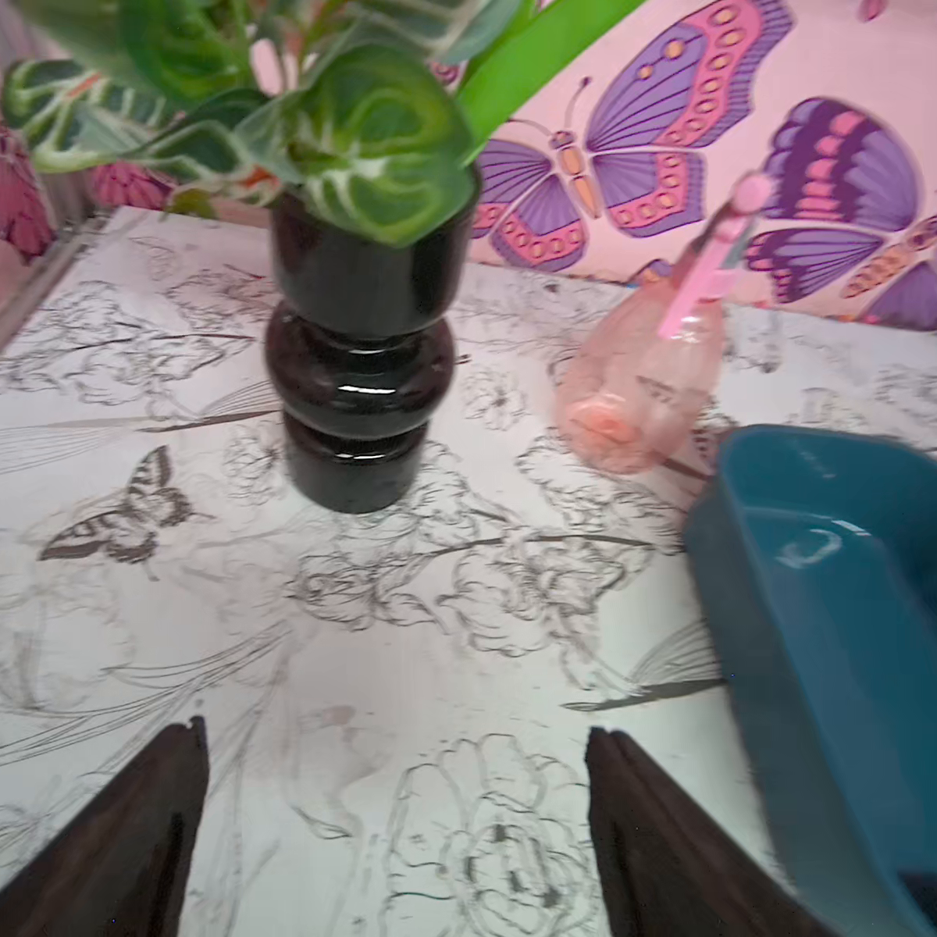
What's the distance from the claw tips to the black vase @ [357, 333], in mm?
171
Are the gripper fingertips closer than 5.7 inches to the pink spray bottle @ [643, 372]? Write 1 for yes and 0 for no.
0
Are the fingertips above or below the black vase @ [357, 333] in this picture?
below
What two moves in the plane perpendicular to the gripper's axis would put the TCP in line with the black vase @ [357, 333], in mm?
left 17 / up 30
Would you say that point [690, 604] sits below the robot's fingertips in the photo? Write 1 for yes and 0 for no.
0
